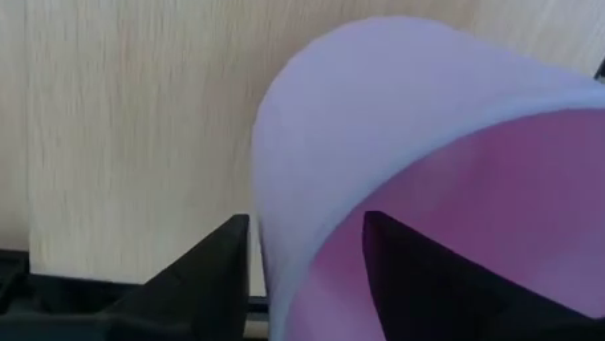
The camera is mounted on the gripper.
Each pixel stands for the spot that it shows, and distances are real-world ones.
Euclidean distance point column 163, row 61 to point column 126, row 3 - 2.1 centimetres
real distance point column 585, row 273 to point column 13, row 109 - 22.0 centimetres
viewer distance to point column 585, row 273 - 12.5 centimetres
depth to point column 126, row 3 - 12.6 centimetres
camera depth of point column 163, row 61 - 13.7 centimetres
